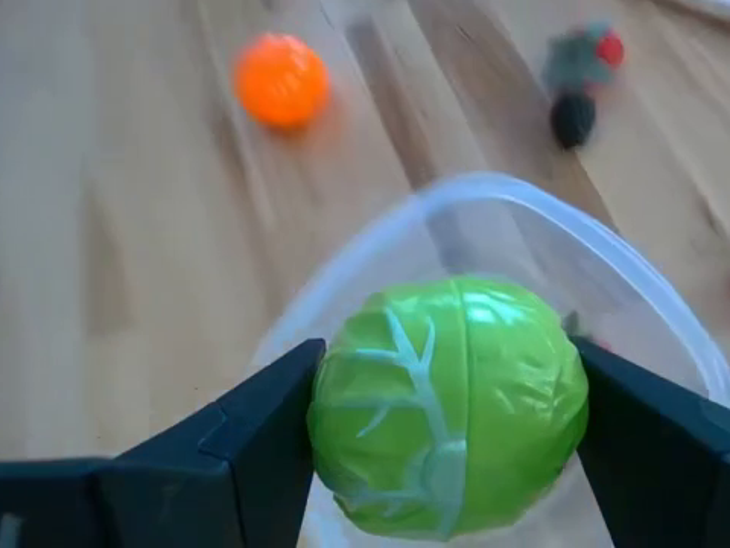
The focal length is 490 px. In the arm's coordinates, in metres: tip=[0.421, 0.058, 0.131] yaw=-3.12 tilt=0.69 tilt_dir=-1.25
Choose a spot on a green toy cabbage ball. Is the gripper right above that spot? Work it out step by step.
Green toy cabbage ball: at (447, 404)
Going straight down, the gripper lands at: (451, 360)
Error right in the picture ≈ 0.004 m
Error up in the picture ≈ -0.010 m
Picture right, in the arm's axes = (cos(yaw), sin(yaw)) = (cos(-3.12), sin(-3.12)) = (-1.000, -0.022)
Picture up, in the arm's axes = (-sin(yaw), cos(yaw)) = (0.022, -1.000)
Move = error right · picture right + error up · picture up = 0.004 · (-1.000, -0.022) + (-0.010) · (0.022, -1.000) = (-0.004, 0.010) m
Goal = tip + move = (0.421, 0.058) + (-0.004, 0.010) = (0.417, 0.068) m
Length of the move = √((-0.004)² + 0.010²) = 0.011 m
Lined up (within 0.02 m)? 0.011 < 0.02, so yes
